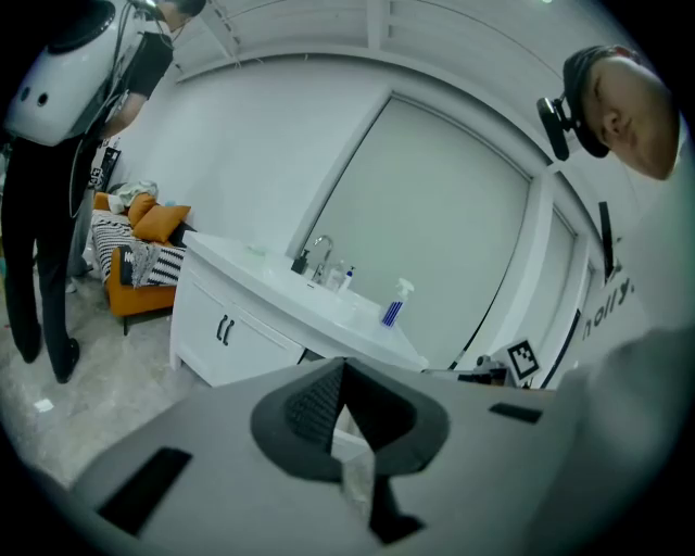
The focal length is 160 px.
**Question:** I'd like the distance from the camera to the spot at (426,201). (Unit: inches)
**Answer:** Depth: 42.2 in.

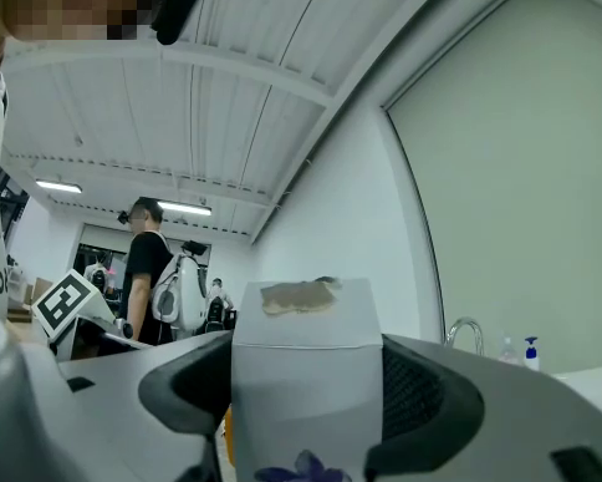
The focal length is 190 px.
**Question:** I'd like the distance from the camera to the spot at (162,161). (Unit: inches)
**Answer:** Depth: 87.7 in.

